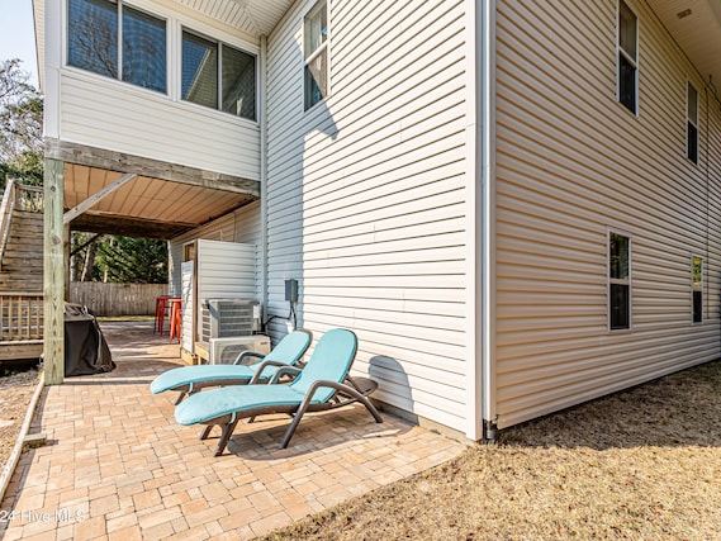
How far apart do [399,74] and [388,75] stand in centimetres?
20

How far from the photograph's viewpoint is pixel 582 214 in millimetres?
4281

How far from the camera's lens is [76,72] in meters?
5.46

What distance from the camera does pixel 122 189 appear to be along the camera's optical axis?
7.27 metres

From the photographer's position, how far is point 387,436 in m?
3.42

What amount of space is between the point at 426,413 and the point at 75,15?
7.08m

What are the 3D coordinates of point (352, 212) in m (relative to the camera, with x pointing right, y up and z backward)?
(-0.09, 0.72, -4.73)

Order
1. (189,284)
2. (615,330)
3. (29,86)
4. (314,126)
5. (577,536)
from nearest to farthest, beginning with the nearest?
1. (577,536)
2. (615,330)
3. (314,126)
4. (189,284)
5. (29,86)

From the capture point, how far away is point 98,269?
23451 mm

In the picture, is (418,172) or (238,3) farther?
(238,3)

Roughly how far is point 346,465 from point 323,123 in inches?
172

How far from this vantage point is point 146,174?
236 inches

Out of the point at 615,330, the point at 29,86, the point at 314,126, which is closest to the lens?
the point at 615,330

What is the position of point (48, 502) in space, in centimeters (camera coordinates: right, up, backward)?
(-188, -140, -239)

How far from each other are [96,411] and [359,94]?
4602 millimetres

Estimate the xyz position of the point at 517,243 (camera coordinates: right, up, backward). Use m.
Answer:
(1.47, 0.25, -3.49)

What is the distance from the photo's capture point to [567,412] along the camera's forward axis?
3.96m

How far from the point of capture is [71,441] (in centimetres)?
333

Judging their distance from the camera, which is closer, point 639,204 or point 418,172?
point 418,172

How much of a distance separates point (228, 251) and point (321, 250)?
100 inches

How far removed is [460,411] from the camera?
3.25 meters

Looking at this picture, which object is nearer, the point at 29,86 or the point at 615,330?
the point at 615,330

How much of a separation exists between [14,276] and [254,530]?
9.86m
